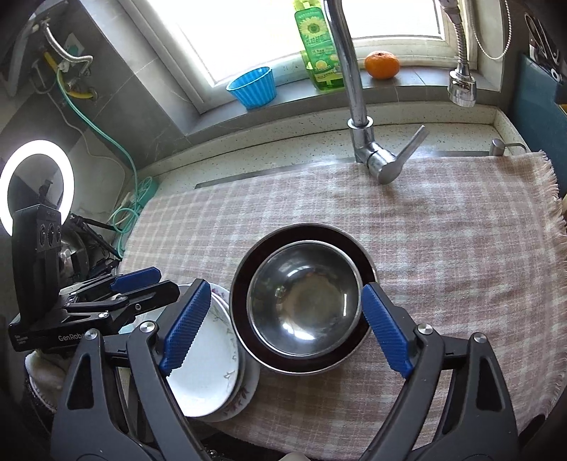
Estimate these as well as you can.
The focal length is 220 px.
Is the spot at pixel x=249, y=251 more in the foreground than the spot at pixel x=306, y=196?
yes
Is the spot at pixel x=389, y=161 farther from the camera than the spot at pixel x=346, y=239?
yes
Range to the spot at pixel x=334, y=194, in centimetres?
31.0 cm
Could you check which is nearer to the camera, the spot at pixel x=295, y=281 or the spot at pixel x=452, y=173?
the spot at pixel x=295, y=281
What distance separates the spot at pixel x=249, y=251 from the spot at pixel x=389, y=161, in centimetres?
20.4 cm
Distance between the spot at pixel x=346, y=239 and the spot at pixel x=306, y=196 please
Answer in centimetres.
15.1 cm
How far apart, point to point, are the spot at pixel x=334, y=194 and the spot at pixel x=295, y=281, in centimetres?
14.9 cm
